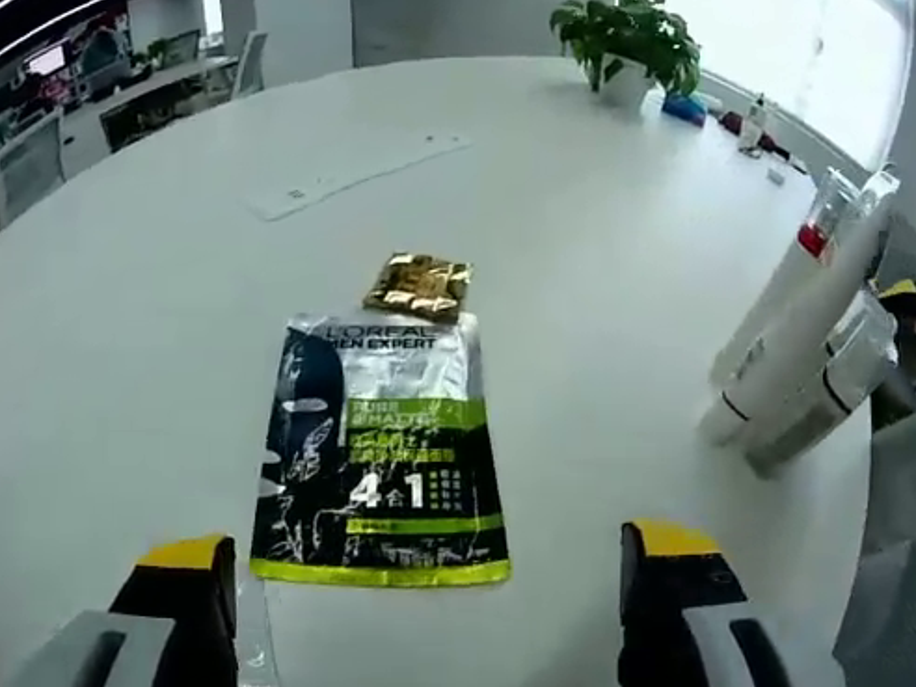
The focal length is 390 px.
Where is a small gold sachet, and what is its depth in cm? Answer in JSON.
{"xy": [419, 283], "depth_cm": 26.9}
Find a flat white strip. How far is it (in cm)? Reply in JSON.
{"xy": [350, 174], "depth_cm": 38.6}
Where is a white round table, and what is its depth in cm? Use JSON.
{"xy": [120, 332], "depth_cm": 24.3}
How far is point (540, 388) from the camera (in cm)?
22.0
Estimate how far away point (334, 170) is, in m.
0.394
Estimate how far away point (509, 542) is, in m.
0.164
